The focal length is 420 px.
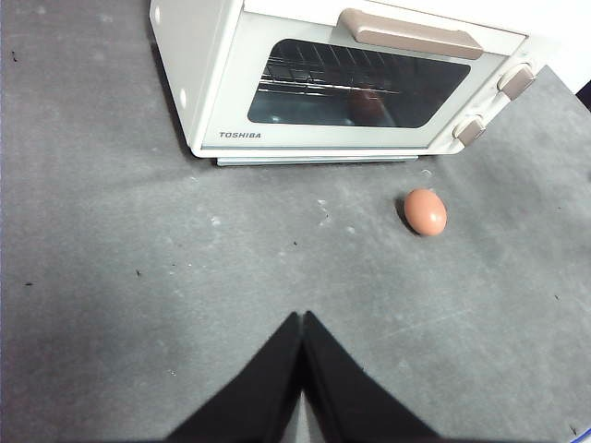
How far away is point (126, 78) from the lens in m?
0.449

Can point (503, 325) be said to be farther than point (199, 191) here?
Yes

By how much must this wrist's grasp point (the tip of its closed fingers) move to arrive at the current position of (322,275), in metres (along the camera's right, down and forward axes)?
(0.018, 0.022, 0.281)

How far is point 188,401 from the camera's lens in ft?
0.975

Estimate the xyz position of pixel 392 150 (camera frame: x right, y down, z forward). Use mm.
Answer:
(109, -86, 508)

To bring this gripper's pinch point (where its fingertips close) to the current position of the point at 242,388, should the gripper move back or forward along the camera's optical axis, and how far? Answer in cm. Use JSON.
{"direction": "back", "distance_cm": 4.2}

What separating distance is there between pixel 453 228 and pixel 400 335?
0.185m

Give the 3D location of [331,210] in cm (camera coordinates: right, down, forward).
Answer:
(3.1, -1.2, 45.7)

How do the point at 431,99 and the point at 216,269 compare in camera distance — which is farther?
the point at 431,99

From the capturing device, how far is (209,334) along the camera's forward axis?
0.329 m

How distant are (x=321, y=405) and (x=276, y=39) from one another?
28.6 centimetres

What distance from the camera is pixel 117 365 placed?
29.2 cm

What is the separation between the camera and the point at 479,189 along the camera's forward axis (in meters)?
0.595

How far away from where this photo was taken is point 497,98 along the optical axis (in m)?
0.482

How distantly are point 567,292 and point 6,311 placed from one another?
0.598 m

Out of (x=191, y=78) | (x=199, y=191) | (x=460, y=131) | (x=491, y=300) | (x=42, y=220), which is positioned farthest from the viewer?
(x=460, y=131)

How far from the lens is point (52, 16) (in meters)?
0.458

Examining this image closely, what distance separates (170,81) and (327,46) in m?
0.174

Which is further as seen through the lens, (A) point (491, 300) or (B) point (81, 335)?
(A) point (491, 300)

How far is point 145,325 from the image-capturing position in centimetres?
31.5

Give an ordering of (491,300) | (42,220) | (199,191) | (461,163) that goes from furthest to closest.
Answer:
(461,163), (491,300), (199,191), (42,220)

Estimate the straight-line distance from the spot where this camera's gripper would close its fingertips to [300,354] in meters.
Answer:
0.018

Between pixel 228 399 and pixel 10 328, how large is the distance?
274mm

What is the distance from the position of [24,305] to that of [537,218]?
2.049 ft

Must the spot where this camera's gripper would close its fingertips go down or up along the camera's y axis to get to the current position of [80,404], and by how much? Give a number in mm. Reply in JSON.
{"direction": "down", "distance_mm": 88}

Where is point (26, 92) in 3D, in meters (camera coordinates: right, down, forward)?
(-0.256, -0.120, 0.390)

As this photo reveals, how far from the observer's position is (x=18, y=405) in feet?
0.847
